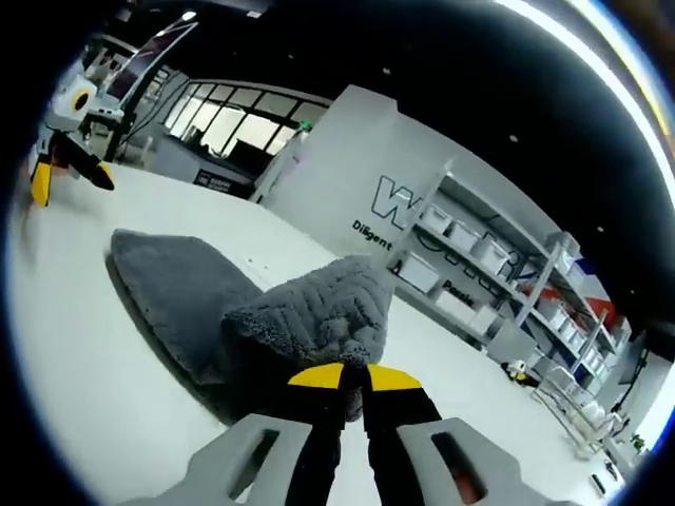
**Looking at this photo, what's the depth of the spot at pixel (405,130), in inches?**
94.6 in

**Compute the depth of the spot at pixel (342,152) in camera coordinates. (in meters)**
2.505 m

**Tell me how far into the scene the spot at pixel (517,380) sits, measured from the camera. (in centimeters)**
65.7 cm

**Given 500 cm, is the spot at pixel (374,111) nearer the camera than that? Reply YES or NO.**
YES

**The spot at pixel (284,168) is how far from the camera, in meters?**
2.391 m

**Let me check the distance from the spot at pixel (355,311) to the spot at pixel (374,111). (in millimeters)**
3013 mm

